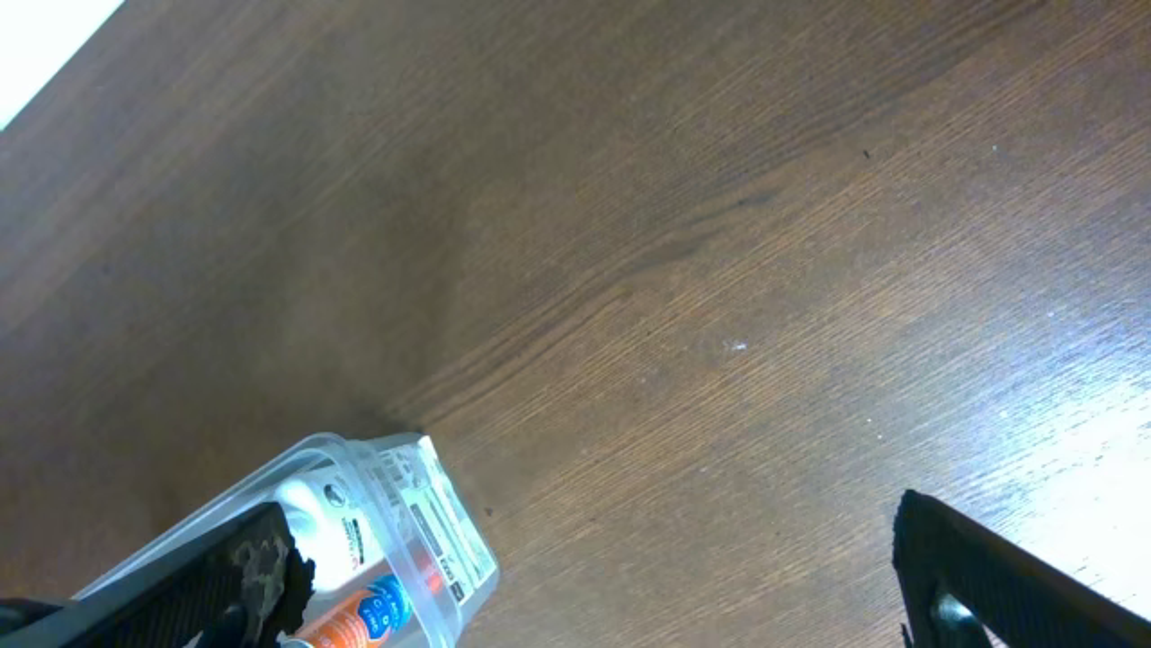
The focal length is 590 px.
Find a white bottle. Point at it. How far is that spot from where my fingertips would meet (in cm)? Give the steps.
Where the fingertips would meet: pixel (569, 536), depth ≈ 9.5 cm
White bottle: pixel (330, 524), depth ≈ 28.8 cm
Forward = object depth - fingertip depth = 28.8 - 9.5 = 19.3 cm
Right of the fingertips ≈ -11.9 cm
Down from the fingertips ≈ 6.6 cm
Total distance = √(forward² + right² + down²) = √(19.3² + (-11.9)² + 6.6²) = 23.6 cm
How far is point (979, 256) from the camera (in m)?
0.301
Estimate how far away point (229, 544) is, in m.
0.076
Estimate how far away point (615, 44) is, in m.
0.354
